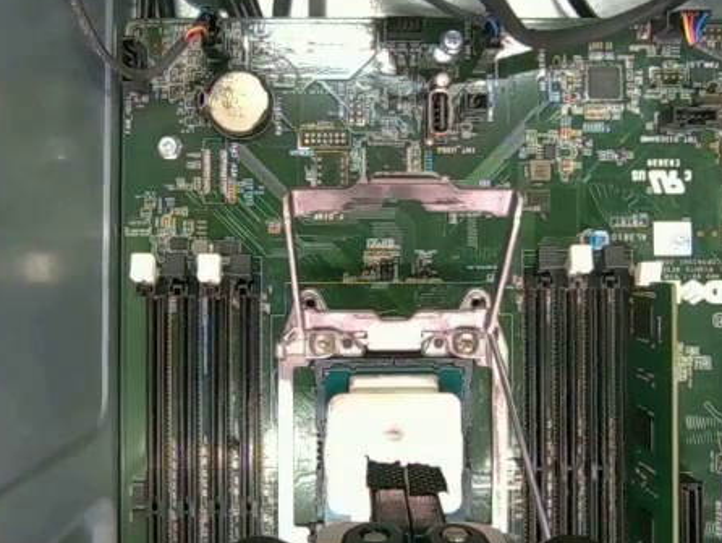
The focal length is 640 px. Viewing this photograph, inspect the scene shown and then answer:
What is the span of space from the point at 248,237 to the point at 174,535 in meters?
0.101

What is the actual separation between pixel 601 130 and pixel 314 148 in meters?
0.097

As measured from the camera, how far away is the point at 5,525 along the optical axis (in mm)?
151

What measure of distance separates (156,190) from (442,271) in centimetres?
10.0

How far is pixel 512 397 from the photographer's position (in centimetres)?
21.3

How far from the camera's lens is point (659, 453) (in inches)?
7.46

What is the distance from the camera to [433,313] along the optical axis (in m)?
0.213

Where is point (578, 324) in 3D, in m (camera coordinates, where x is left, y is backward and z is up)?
(-0.072, -0.213, -0.018)

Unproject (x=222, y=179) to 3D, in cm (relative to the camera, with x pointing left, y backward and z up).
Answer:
(4.6, -21.4, 3.1)

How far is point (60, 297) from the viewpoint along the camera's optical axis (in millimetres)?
178

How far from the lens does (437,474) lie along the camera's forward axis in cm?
15.4

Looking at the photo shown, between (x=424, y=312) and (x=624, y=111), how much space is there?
0.096 m

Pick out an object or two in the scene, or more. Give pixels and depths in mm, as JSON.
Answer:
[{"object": "open socket", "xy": [303, 417], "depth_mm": 214}]

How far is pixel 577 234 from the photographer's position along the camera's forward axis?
21.5 centimetres

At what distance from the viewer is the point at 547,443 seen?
0.214 m
